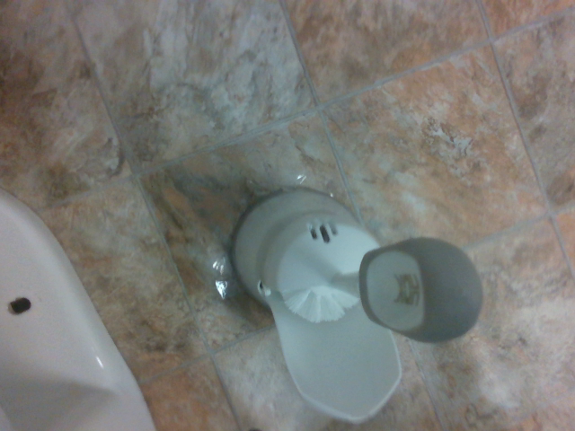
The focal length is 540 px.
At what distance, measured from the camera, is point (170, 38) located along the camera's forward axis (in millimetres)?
545

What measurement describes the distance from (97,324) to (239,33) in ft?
1.053

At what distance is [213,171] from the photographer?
55.9 centimetres

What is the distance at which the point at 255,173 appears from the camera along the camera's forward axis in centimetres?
56.1

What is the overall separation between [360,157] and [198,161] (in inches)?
6.71

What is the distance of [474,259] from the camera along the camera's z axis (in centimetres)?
60.3

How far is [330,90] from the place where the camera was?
57.0cm

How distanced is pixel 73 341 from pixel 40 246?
0.094 m

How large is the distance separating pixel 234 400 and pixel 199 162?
25.2cm

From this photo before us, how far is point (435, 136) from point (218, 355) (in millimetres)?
326

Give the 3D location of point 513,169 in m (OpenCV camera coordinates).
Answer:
(0.246, -0.043, 0.602)

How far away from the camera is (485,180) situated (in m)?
0.598

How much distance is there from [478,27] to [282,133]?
0.239 meters

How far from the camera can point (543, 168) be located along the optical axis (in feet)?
1.990

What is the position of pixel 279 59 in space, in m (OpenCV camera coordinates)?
(-0.009, -0.153, 0.561)

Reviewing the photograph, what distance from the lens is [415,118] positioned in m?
0.584

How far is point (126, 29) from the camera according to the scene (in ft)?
1.765

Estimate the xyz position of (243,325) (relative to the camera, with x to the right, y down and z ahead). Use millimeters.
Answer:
(-47, 123, 572)
